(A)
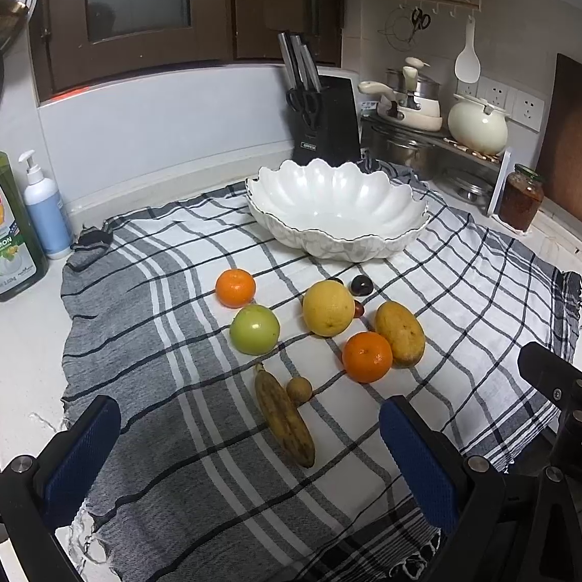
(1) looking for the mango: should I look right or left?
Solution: right
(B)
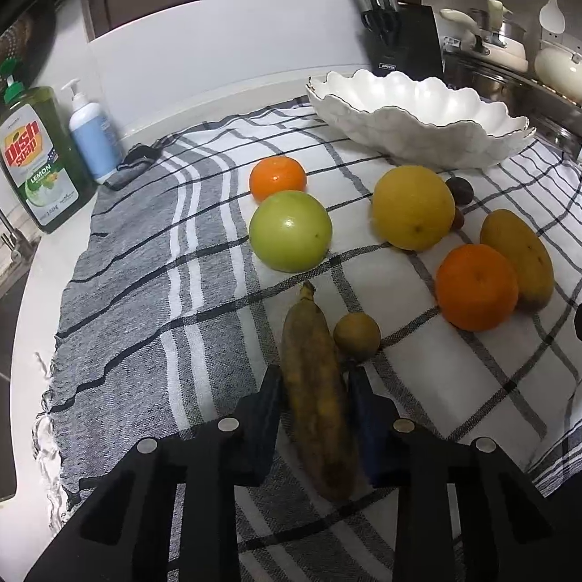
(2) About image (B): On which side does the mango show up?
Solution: right
